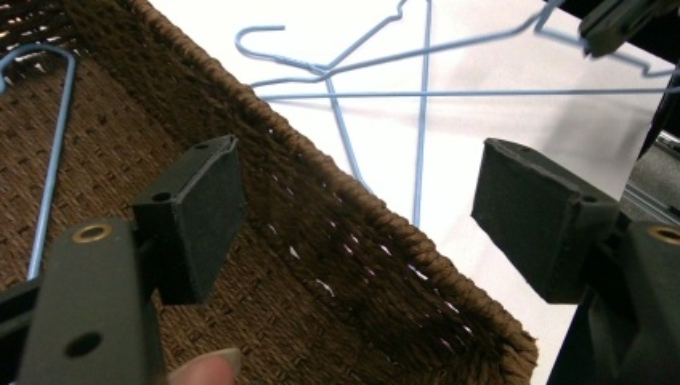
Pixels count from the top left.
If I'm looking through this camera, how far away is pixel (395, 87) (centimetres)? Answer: Maybe 35.3 centimetres.
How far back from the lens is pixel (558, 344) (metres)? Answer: Its depth is about 0.238 metres.
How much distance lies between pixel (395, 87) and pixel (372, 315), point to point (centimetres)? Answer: Best guess: 24.2 centimetres.
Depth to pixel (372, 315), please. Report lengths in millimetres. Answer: Pixel (372, 315) sits about 187 millimetres away.
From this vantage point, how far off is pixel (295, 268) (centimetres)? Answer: Around 22.7 centimetres.
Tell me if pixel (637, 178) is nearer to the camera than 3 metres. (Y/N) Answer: Y
